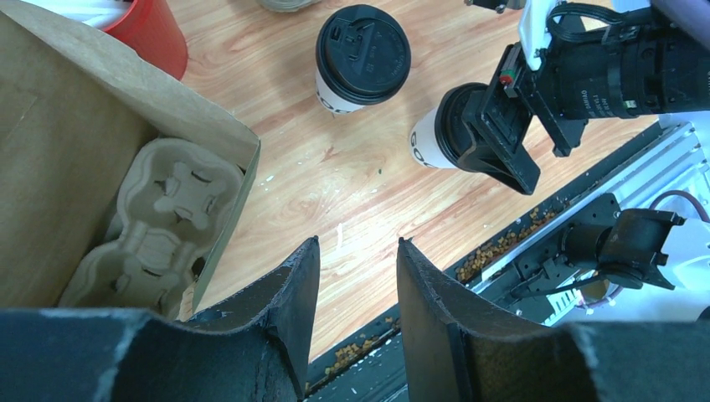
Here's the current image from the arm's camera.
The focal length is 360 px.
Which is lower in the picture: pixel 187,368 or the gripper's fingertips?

Pixel 187,368.

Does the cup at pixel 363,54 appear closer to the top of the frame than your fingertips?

Yes.

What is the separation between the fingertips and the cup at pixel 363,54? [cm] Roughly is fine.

23 cm.

